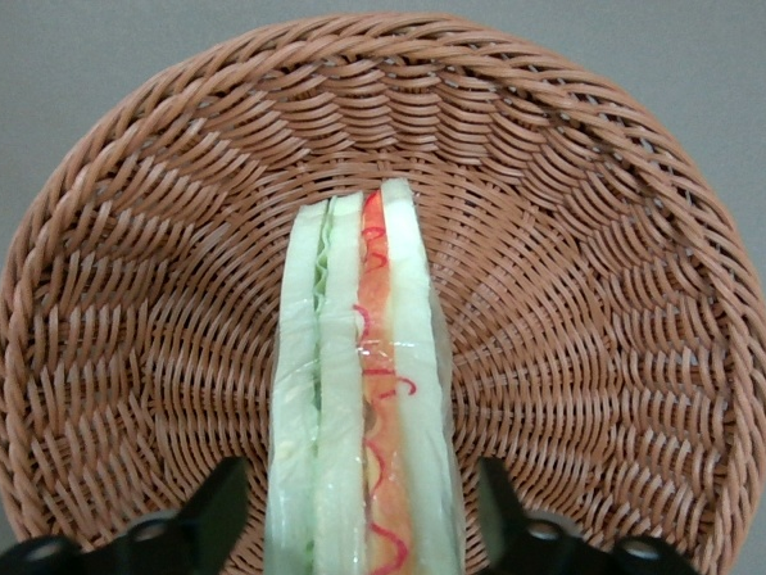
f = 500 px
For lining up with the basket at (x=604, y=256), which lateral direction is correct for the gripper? Right.
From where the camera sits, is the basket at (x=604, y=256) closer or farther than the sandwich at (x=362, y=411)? Farther.
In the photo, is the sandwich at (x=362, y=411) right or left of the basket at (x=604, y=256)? Left.
